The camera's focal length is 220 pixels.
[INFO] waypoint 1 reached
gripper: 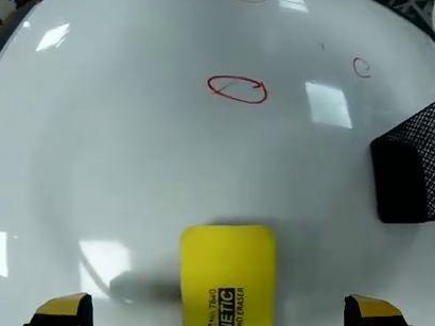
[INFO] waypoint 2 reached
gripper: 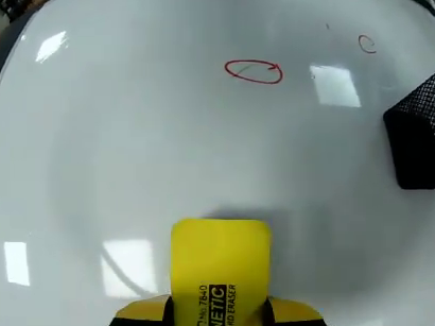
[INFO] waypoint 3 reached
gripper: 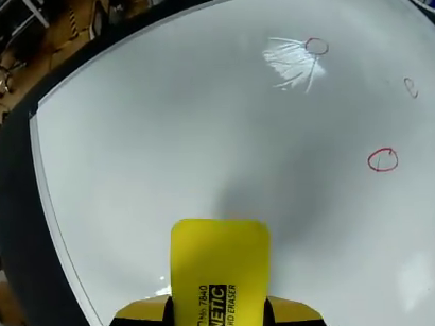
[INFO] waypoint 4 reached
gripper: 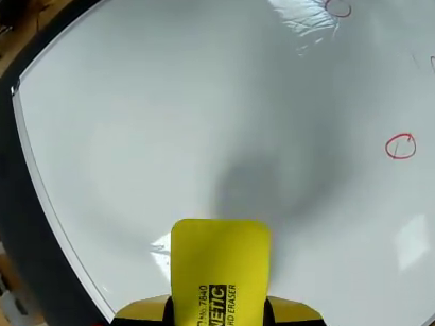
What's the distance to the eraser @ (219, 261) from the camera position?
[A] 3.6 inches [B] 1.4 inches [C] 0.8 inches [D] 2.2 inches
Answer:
A
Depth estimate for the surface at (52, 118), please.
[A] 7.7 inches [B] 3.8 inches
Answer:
A
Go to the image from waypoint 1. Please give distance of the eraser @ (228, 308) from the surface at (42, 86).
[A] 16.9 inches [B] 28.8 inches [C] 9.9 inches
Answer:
C
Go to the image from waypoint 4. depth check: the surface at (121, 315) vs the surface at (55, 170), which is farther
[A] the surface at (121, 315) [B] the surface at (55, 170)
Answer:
B
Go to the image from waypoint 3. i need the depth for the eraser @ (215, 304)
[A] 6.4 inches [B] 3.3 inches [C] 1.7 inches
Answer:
B
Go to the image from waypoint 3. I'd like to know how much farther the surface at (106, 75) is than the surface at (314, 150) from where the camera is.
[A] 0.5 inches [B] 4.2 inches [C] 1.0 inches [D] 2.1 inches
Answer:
D
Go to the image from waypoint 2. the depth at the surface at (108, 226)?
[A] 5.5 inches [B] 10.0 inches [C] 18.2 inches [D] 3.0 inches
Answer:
A
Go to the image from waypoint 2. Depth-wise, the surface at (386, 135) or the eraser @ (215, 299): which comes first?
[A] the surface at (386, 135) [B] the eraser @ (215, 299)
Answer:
B
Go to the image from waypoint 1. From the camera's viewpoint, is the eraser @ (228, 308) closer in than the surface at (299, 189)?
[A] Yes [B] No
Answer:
A
